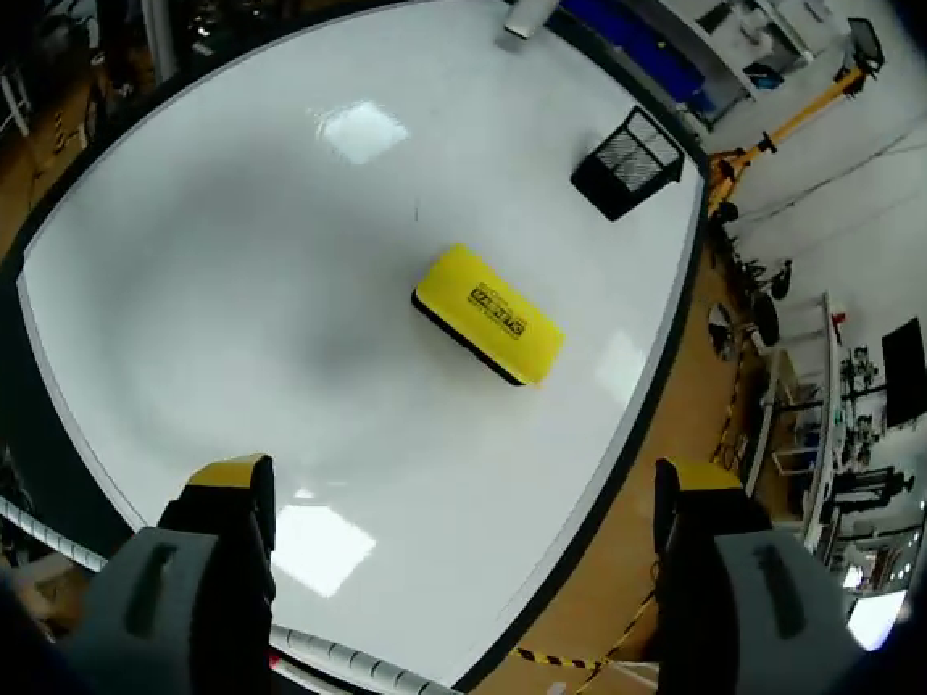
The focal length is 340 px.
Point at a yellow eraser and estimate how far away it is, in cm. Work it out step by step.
Pixel: (461, 292)
Edges: (430, 267), (549, 366)
Size in the image = sqrt((549 - 430)**2 + (366 - 267)**2) = 155 px
Actual size ~ 10.9 cm
Distance = focal length * actual size / size in the image = 340 * 10.9 / 155 = 23.9 cm
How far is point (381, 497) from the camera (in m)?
0.197
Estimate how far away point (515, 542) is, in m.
0.215
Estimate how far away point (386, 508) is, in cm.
19.5
